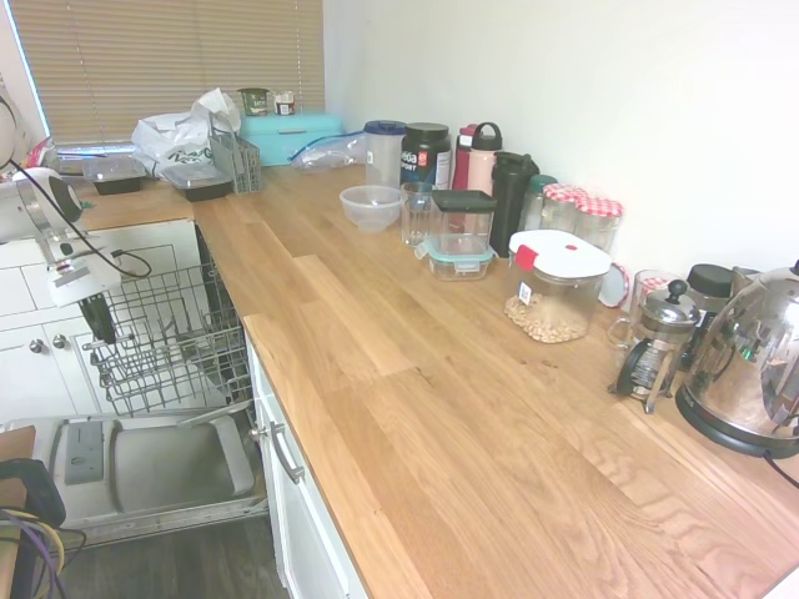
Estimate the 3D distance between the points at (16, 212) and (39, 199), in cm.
4.1
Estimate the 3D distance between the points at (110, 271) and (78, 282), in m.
0.083
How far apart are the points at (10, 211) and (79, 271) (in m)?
0.157
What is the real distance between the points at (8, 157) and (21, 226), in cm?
21.2
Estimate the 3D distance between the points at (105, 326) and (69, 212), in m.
0.235
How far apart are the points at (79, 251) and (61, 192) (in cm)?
10.9
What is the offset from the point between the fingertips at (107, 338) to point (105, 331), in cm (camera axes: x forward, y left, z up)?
-1.3, -0.3, 1.6
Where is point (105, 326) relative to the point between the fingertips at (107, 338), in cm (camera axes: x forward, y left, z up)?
-1.2, -0.2, 2.6
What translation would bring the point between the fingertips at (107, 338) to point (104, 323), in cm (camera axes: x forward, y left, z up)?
-1.4, -0.1, 3.1
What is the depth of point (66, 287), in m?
0.970
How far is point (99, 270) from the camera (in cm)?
90.5
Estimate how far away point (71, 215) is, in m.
0.875
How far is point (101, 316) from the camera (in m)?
0.970
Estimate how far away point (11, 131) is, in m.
0.647
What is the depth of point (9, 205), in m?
0.812
